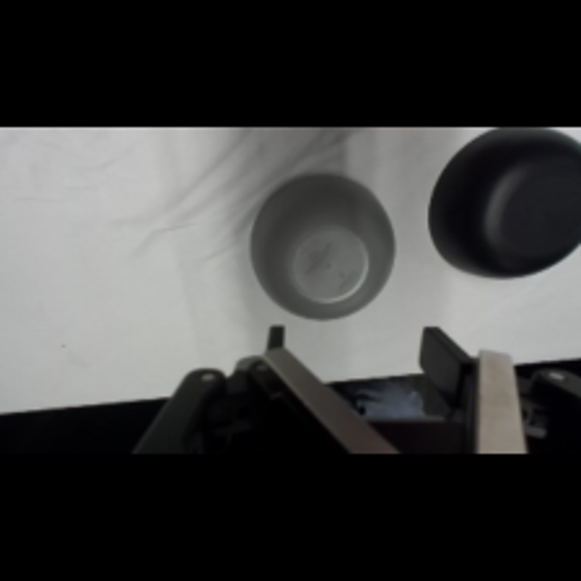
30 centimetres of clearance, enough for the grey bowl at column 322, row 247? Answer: yes
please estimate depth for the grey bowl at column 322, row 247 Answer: approx. 32.3 centimetres
